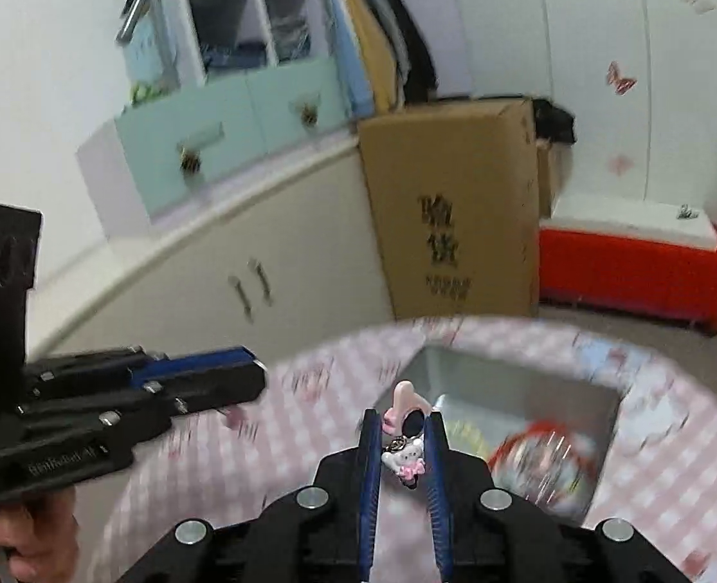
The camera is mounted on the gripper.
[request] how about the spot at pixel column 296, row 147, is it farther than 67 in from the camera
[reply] nope
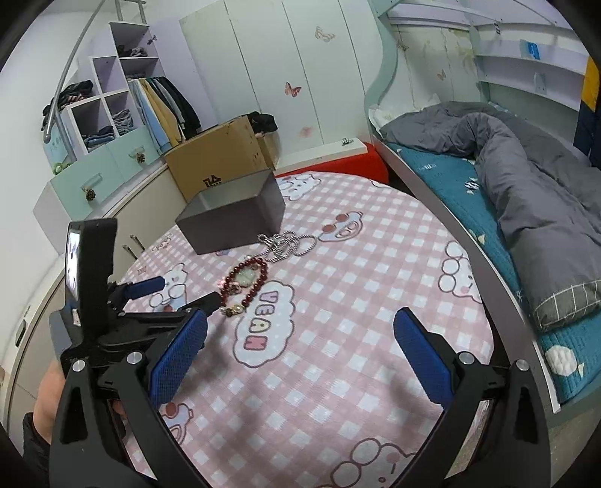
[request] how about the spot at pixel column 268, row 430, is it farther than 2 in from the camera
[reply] yep
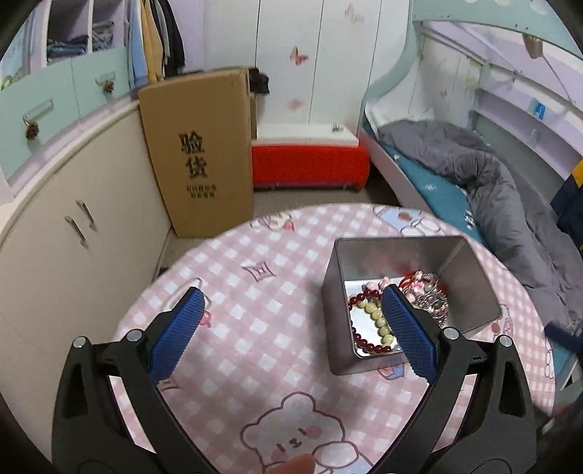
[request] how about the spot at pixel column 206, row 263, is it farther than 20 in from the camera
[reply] nope
